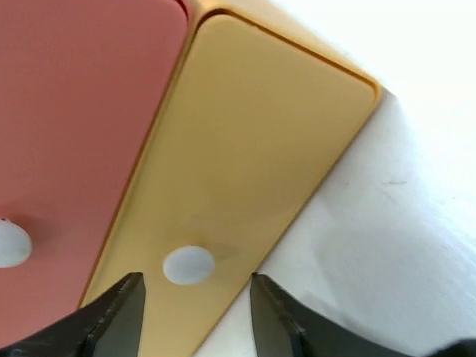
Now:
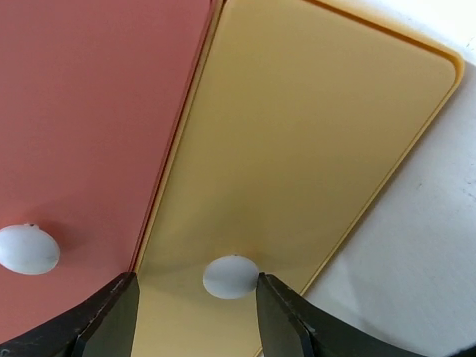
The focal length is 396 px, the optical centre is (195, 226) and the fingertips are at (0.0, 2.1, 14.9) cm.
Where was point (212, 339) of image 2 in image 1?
[167, 324]
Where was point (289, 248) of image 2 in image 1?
[240, 237]
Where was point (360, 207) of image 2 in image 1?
[299, 202]
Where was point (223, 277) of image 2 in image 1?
[181, 265]
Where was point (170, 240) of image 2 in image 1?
[133, 232]
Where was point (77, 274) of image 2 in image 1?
[48, 266]
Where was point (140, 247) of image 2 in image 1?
[106, 239]
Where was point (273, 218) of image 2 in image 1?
[228, 211]
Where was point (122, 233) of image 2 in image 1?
[92, 227]
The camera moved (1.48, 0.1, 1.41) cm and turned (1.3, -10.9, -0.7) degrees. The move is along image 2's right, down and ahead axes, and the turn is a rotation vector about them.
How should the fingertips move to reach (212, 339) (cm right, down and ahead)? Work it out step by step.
In image 1: (167, 324)
Lens distortion: small
Without the rotation = (167, 324) rotated by (-1.3, 10.9, 0.7) degrees = (241, 334)
Disparity in x = 241 - 212 = 29 px
Pixels from centre = 241 - 195 = 46 px
Depth = (focal length · move right - pixels from centre · move ahead) / disparity = (396 · 1.48 - 46 · 1.41) / 29 = (586.08 - 64.86) / 29 = 521.22 / 29 = 18.0 cm
Right of the camera = (x - centre x) · depth / focal length = (212 - 195) · 18.0 / 396 = 0.8 cm
Down from the camera = (y - centre y) · depth / focal length = (339 - 226) · 18.0 / 396 = 5.1 cm
From the fingertips = (right, down, depth) - fingertips = (0.8, 5.1, 18.0) - (0.0, 2.1, 14.9) = (0.8, 3.0, 3.1) cm
Between the fingers? no
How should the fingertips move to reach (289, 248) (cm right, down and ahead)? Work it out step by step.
In image 1: (240, 237)
Lens distortion: small
Without the rotation = (240, 237) rotated by (-1.3, 10.9, 0.7) degrees = (319, 248)
Disparity in x = 319 - 289 = 30 px
Pixels from centre = 319 - 195 = 124 px
Depth = (focal length · move right - pixels from centre · move ahead) / disparity = (396 · 1.48 - 124 · 1.41) / 30 = (586.08 - 174.84) / 30 = 411.24 / 30 = 13.7 cm
Right of the camera = (x - centre x) · depth / focal length = (289 - 195) · 13.7 / 396 = 3.3 cm
Down from the camera = (y - centre y) · depth / focal length = (248 - 226) · 13.7 / 396 = 0.8 cm
From the fingertips = (right, down, depth) - fingertips = (3.3, 0.8, 13.7) - (0.0, 2.1, 14.9) = (3.3, -1.3, -1.2) cm
Between the fingers? maybe
